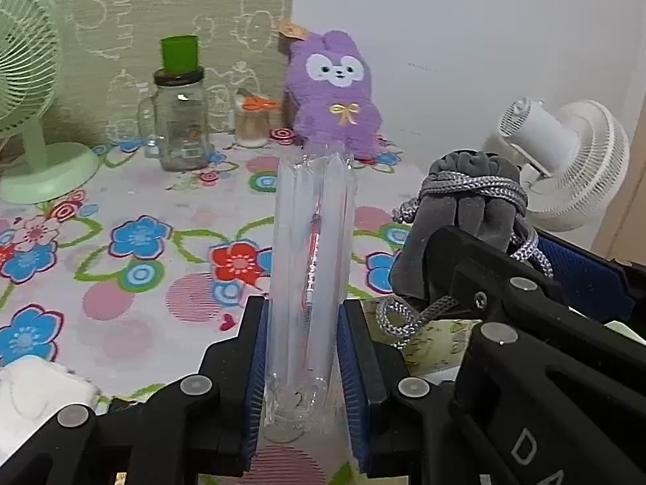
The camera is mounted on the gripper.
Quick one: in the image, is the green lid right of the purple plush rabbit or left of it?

left

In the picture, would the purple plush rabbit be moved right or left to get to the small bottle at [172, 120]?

left

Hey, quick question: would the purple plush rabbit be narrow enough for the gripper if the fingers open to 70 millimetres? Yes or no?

no

